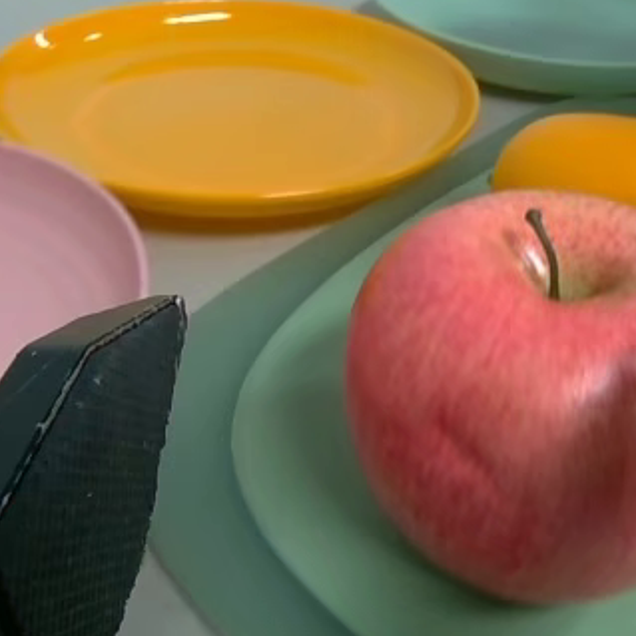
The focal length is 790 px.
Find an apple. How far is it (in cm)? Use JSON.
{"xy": [553, 389], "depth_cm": 11.3}
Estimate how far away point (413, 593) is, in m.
0.147
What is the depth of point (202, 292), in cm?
22.5
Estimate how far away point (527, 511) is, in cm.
11.4
